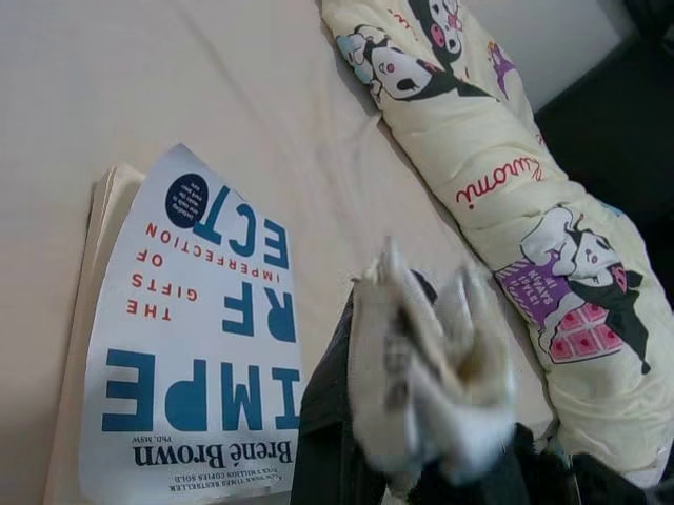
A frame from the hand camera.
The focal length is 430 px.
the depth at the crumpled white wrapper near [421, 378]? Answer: I'd say 6.5 cm.
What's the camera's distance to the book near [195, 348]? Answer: Its depth is about 24.7 cm.
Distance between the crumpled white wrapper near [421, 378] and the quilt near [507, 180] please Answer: Just about 55.8 cm.
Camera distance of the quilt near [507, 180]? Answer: The depth is 57.0 cm.
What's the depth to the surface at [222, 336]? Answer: 26.5 cm.
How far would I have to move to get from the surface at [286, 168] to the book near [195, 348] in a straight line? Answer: Somewhere around 22.0 cm.
